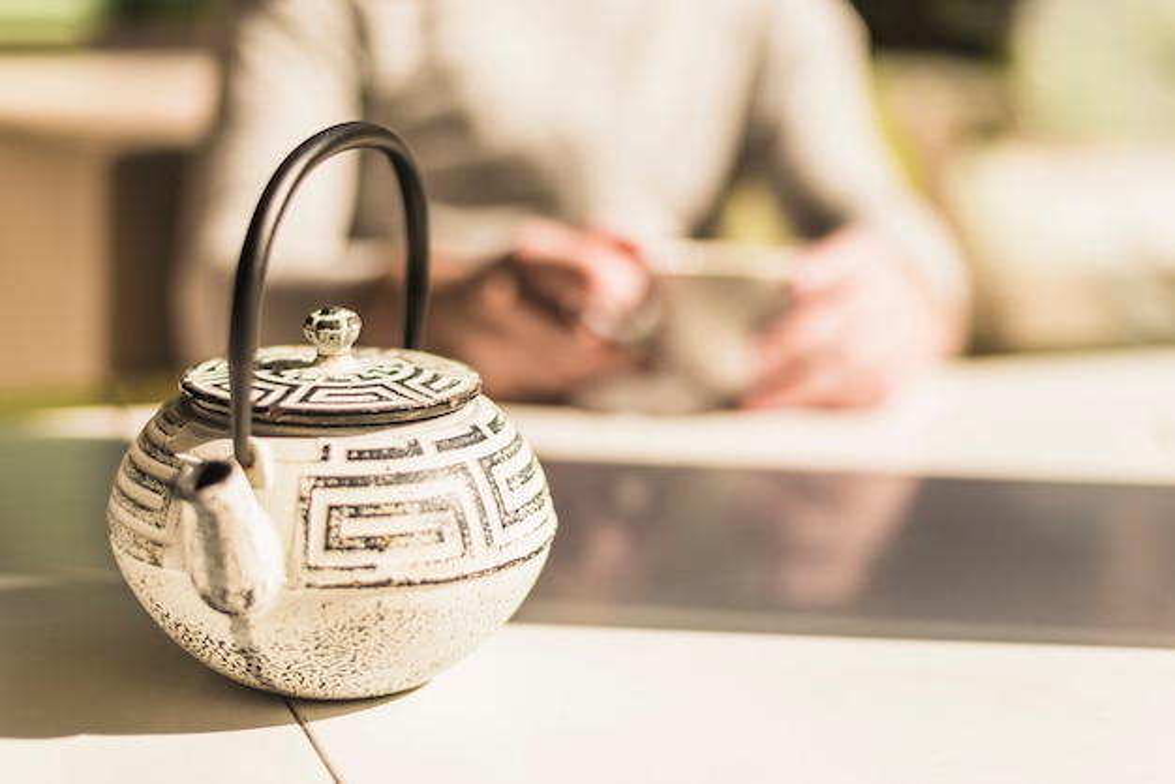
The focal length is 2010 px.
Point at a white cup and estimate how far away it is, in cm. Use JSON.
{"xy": [701, 327], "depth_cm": 108.8}
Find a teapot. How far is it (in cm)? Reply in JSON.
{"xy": [333, 488], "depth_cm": 59.1}
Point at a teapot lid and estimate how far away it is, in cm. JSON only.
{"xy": [338, 379], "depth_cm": 61.8}
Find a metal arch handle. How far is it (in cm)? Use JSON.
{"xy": [267, 235], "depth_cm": 58.1}
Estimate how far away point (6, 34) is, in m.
1.24
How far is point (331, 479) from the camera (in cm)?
59.1
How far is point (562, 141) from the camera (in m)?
1.24
